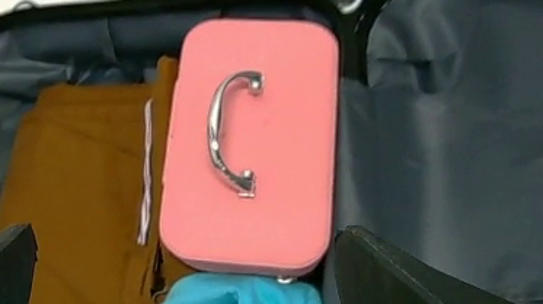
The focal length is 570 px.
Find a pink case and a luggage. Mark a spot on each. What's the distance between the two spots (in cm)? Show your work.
Pink case: at (256, 86), depth ~ 42.6 cm
Luggage: at (495, 130), depth ~ 44.6 cm
Difference in the image plane ~ 19.3 cm
Depth difference = 44.6 - 42.6 = 2.0 cm
Distance = sqrt(difference in the image plane**2 + depth difference**2) = sqrt(19.3**2 + 2.0**2) = 19.4 cm
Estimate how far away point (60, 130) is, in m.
0.608
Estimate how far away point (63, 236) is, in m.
0.575
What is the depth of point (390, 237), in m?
0.446
